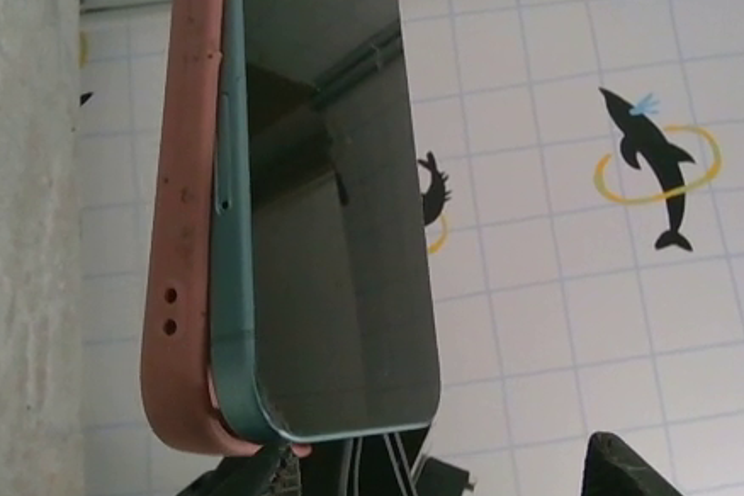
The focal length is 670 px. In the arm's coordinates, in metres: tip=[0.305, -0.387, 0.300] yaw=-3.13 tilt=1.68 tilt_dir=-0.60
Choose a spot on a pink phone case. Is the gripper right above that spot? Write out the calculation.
Pink phone case: pixel (191, 174)
Going straight down, the gripper lands: left of the image
Error right in the image ≈ -0.055 m, ignoring height (the point only appears right of the landing spot because of the viewpoint)
Error up in the image ≈ -0.003 m
Image right, in the arm's axes = (cos(yaw), sin(yaw)) = (cos(-3.13), sin(-3.13)) = (-1.000, -0.012)
Image up, in the arm's axes = (-sin(yaw), cos(yaw)) = (0.012, -1.000)
Move = error right × image right + error up × image up = -0.055 × (-1.000, -0.012) + (-0.003) × (0.012, -1.000) = (0.055, 0.004) m
New position = tip + move = (0.305, -0.387) + (0.055, 0.004) = (0.360, -0.383) m
Length of the move = √(0.055² + 0.004²) = 0.055 m
Lined up (within 0.02 m)? 0.055 ≥ 0.02, so no
